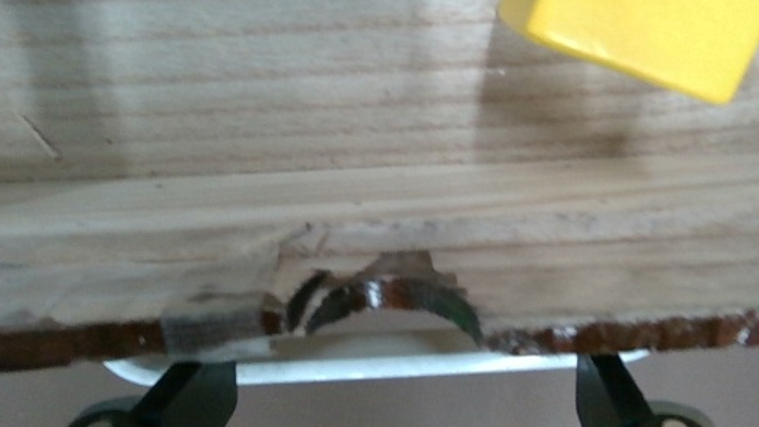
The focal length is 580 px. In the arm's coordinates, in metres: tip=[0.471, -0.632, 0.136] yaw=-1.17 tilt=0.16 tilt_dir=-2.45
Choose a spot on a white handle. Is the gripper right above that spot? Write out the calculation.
White handle: pixel (377, 367)
Where the gripper would land: (405, 362)
Offset right in the picture ≈ -0.008 m
Offset up in the picture ≈ -0.002 m
Picture right, in the arm's axes = (cos(yaw), sin(yaw)) = (cos(-1.17), sin(-1.17)) = (0.390, -0.921)
Picture up, in the arm's axes = (-sin(yaw), cos(yaw)) = (0.921, 0.390)
Move = offset right * picture right + offset up * picture up = -0.008 * (0.390, -0.921) + (-0.002) * (0.921, 0.390) = (-0.005, 0.007) m
Target = tip + move = (0.471, -0.632) + (-0.005, 0.007) = (0.466, -0.625) m
Length of the move = sqrt((-0.005)^2 + 0.007^2) = 0.009 m
Lined up (within 0.02 m)? 0.009 < 0.02, so yes
